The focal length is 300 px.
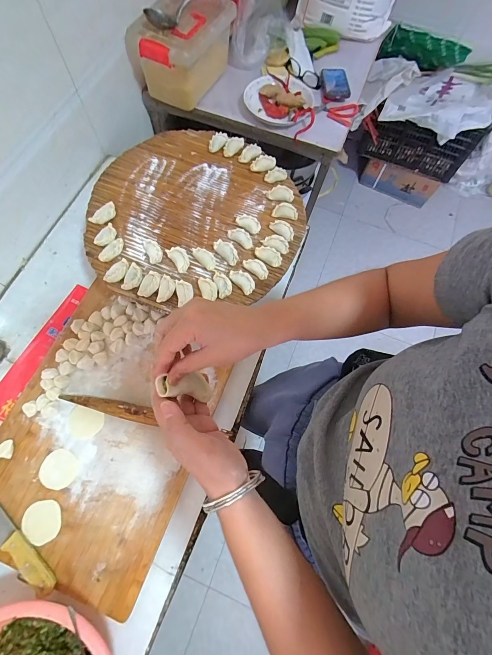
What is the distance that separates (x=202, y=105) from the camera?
0.870 meters

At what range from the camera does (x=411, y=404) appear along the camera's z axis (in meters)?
0.255

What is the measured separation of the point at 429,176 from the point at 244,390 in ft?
5.251

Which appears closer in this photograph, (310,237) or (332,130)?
(332,130)

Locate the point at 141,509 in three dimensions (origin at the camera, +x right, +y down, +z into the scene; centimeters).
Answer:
(-18.9, 32.7, 54.9)

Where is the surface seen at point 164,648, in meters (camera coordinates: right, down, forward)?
(-0.280, 1.091, 1.053)

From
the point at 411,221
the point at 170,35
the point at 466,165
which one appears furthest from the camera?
the point at 411,221

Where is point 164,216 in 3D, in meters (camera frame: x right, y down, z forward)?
(-0.177, -0.241, 0.646)

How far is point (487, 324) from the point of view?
23.3 centimetres

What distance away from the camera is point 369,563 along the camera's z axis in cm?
22.6

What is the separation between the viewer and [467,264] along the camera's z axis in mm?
278

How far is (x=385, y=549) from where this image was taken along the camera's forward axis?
221 mm

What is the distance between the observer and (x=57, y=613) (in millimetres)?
443

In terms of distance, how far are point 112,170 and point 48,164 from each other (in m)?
0.155

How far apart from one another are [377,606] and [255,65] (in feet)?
4.108

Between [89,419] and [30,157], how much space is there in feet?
1.896

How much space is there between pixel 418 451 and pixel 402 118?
62.02 inches

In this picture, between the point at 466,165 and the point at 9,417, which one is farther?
the point at 466,165

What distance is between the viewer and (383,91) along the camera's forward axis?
1.320 meters

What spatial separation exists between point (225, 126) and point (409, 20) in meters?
0.916

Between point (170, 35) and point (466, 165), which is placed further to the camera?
point (466, 165)

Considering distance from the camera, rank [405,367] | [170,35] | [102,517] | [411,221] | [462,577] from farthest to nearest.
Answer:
[411,221] > [170,35] > [102,517] > [405,367] > [462,577]

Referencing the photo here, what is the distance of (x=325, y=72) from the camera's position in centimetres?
91.5
